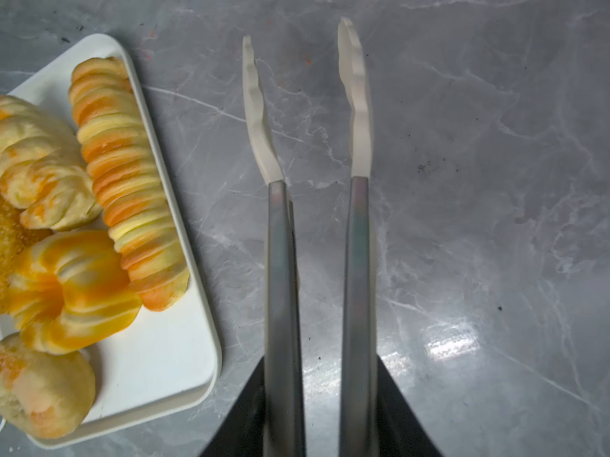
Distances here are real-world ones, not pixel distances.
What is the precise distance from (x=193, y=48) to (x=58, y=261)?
18.7cm

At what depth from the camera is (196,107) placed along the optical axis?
8.67 inches

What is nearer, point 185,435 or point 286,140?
point 286,140

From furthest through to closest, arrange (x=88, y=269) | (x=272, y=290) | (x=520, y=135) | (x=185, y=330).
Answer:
(x=185, y=330)
(x=88, y=269)
(x=520, y=135)
(x=272, y=290)

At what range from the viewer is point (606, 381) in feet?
0.48

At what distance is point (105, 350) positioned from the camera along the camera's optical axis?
0.817 feet

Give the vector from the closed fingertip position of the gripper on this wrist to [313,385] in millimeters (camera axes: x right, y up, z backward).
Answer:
(3, -64, -102)

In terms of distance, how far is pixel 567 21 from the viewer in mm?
148

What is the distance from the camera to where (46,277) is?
21.0 centimetres

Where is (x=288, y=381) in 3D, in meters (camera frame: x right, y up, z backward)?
(-0.004, -0.038, -0.069)

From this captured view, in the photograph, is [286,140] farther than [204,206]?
No

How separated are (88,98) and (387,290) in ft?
0.87

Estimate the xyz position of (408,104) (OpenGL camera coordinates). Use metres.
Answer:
(0.073, 0.082, -0.175)

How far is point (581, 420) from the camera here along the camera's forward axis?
152 millimetres

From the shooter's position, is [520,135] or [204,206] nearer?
[520,135]

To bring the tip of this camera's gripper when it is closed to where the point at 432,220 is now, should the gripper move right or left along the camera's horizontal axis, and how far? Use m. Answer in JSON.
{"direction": "right", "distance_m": 0.084}

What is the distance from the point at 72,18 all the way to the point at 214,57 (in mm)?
165

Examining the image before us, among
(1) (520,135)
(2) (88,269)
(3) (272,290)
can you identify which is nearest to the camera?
(3) (272,290)

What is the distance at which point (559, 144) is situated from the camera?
0.15 meters

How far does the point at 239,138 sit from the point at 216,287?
11.7 centimetres

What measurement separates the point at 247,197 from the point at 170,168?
7.7cm

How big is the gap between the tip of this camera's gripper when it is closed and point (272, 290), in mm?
39

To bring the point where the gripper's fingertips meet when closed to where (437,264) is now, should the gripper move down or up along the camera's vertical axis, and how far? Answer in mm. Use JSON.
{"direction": "up", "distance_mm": 24}

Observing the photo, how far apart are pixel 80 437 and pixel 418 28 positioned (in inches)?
16.62

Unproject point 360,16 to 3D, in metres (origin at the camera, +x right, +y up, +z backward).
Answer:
(0.041, 0.146, -0.182)

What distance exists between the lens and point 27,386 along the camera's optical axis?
21.1 centimetres

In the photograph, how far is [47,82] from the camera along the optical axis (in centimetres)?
25.5
